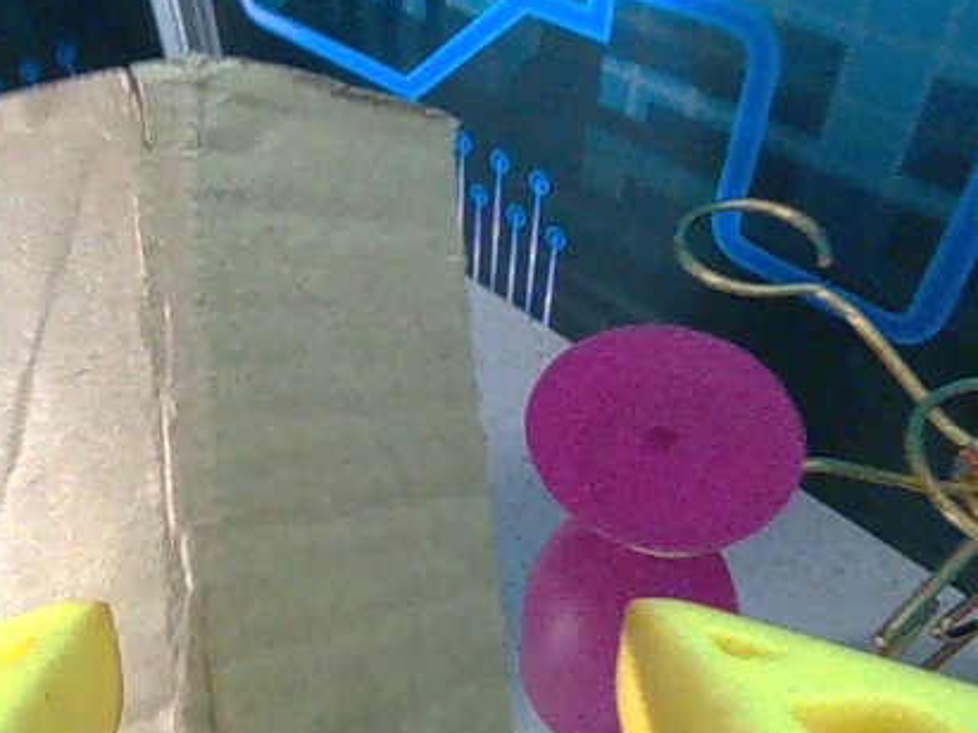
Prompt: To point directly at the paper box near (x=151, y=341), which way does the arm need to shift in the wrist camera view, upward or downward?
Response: Up.

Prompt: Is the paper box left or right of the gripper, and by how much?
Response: 25 millimetres to the left.

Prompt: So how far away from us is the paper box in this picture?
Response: Approximately 107 millimetres.

